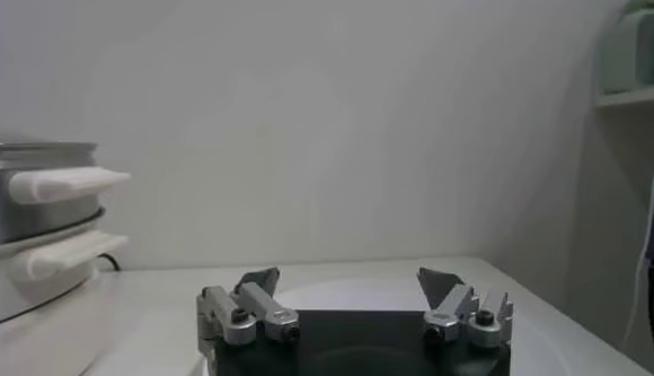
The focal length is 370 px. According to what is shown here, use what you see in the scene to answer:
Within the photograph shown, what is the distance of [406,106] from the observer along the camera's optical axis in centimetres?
63.7

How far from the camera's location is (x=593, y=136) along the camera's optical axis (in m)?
0.66

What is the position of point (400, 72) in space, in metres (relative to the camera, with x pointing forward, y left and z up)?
(0.628, -0.126, 0.196)

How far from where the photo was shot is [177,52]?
2.017 ft

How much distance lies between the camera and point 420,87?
0.63 meters

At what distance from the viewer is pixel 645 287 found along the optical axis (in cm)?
53.0

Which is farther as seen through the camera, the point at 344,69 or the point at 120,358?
the point at 344,69

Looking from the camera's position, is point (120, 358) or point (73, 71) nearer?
point (120, 358)

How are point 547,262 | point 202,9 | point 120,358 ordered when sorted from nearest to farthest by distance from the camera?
point 120,358 → point 202,9 → point 547,262

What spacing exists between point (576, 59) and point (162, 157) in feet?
2.44

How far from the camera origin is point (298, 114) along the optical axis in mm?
632

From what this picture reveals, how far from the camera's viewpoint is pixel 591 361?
1.167 feet

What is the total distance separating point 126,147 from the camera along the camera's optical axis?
2.072ft

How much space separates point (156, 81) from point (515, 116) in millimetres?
624

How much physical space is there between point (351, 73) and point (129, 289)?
495 mm

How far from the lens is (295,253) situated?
665 mm

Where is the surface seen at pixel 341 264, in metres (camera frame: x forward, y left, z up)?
(0.658, -0.025, -0.136)

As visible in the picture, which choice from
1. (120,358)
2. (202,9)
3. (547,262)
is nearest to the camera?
(120,358)

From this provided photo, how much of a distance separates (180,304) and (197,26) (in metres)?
0.44

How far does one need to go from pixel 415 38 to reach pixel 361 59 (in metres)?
0.10

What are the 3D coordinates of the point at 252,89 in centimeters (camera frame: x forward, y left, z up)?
(62.4, 12.6, 16.5)

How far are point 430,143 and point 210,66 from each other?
39.8 cm
